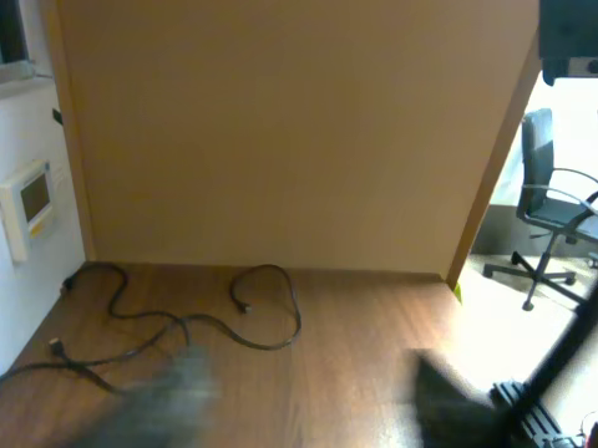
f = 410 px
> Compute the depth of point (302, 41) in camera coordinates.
72.0 cm.
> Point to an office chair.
(555, 218)
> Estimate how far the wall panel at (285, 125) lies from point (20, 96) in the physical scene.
42.6 cm.
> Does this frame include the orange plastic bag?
No.
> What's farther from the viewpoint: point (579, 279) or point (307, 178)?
Point (579, 279).
